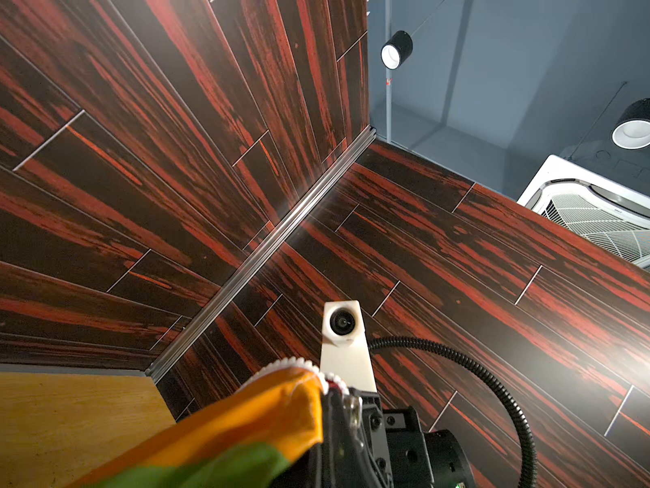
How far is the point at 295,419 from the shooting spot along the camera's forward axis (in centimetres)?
7.2

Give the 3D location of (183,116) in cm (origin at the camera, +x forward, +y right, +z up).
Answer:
(45.0, -23.5, 19.7)

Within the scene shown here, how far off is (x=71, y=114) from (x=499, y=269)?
2.734 ft

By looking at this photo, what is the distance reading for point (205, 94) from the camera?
0.46 m

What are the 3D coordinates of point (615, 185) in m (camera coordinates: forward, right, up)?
(1.712, 1.761, 0.334)

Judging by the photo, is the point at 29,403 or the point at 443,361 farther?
the point at 443,361

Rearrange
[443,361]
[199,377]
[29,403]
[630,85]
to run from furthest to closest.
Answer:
[630,85]
[199,377]
[443,361]
[29,403]

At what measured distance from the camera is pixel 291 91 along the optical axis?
1.941 feet

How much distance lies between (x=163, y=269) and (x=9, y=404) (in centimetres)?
28.4

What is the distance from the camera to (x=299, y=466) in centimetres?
6.3

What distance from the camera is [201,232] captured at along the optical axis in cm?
60.8

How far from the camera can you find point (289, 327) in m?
0.71

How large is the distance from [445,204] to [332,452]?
0.78 m

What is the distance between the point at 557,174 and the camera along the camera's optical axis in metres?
1.92

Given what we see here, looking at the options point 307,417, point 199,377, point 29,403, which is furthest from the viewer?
point 199,377

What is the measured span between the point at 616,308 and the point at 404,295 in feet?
1.40

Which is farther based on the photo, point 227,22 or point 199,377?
point 199,377

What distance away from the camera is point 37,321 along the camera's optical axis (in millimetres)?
448

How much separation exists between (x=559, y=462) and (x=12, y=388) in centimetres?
94.6

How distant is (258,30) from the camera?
468 millimetres

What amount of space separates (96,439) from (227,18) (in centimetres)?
67.8

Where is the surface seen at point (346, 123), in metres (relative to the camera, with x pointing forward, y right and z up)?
(0.807, 0.064, 0.329)

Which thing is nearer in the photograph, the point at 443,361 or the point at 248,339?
the point at 443,361
